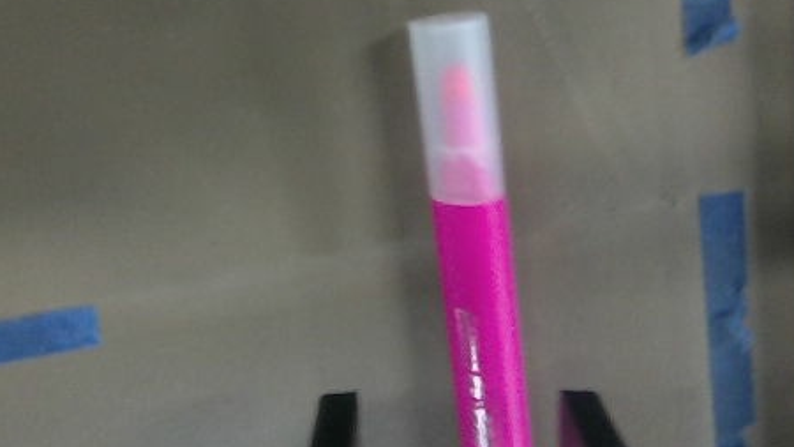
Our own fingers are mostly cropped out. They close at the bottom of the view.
how should u move the fingers to reach the pen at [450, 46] (side, height, depth)
I need it in cm. Use a full sentence.
The three-part move needed to put the fingertips on the pen is 0.1 cm to the left, 7.6 cm up and 1.0 cm forward.
